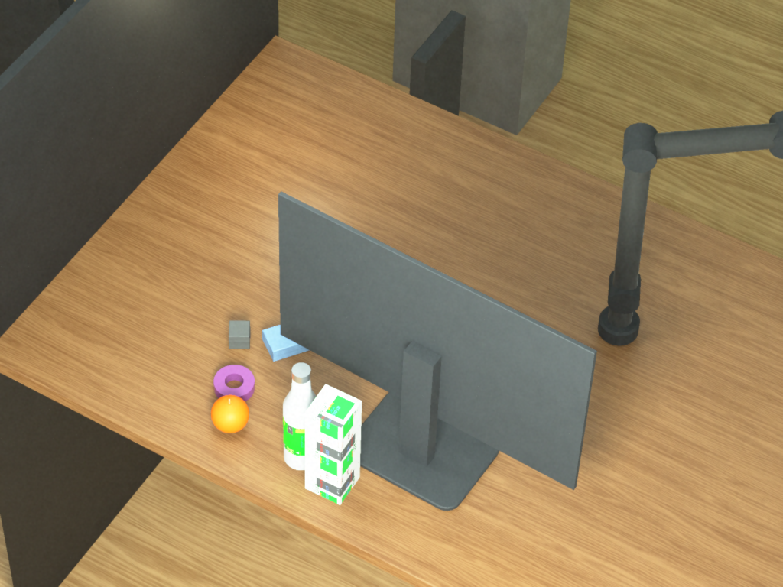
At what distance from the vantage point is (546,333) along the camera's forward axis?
344.5 cm

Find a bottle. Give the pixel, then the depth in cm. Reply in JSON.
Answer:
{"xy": [297, 416], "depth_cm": 372.3}

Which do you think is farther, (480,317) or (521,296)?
(521,296)

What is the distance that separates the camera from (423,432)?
12.354 ft

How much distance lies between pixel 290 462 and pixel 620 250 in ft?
2.131

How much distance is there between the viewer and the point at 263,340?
399.9 centimetres

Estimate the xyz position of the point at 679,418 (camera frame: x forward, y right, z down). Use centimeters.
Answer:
(392.2, 48.6, 21.1)

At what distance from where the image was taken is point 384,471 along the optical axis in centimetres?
382.3

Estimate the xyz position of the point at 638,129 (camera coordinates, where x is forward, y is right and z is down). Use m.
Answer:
(3.673, 0.391, -0.260)

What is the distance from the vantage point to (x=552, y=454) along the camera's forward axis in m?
3.647

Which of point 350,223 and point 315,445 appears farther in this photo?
point 350,223

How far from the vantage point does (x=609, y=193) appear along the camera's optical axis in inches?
167.17

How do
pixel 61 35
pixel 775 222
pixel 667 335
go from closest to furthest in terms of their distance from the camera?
pixel 61 35
pixel 667 335
pixel 775 222

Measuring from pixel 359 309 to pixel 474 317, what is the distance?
0.783ft

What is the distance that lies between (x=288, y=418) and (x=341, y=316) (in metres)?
0.186

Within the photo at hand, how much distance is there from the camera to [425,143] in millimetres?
4315

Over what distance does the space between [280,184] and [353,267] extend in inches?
26.00

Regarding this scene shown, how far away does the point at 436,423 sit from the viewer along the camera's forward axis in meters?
3.768

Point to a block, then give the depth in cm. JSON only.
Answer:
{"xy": [239, 335], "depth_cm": 396.6}
